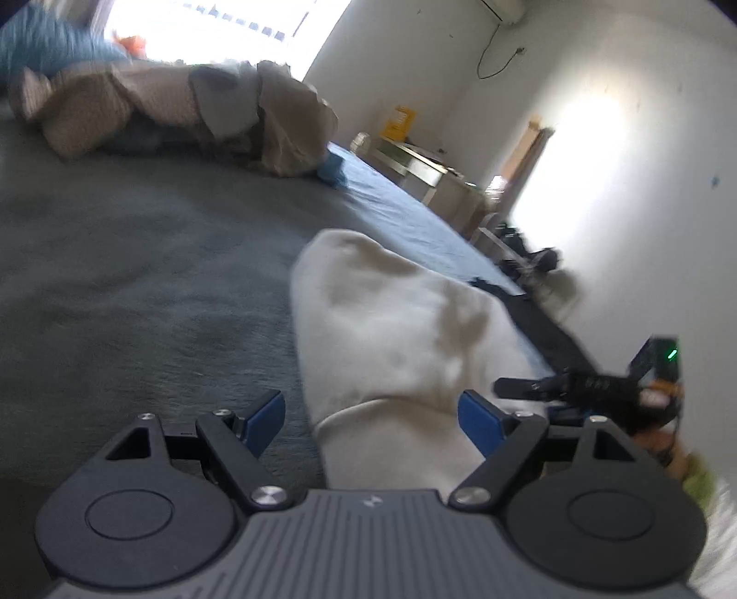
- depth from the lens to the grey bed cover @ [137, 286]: 19 centimeters.
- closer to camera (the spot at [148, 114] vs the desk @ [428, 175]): The spot at [148, 114].
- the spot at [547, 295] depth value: 182 centimeters.
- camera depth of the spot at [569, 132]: 169 centimeters.
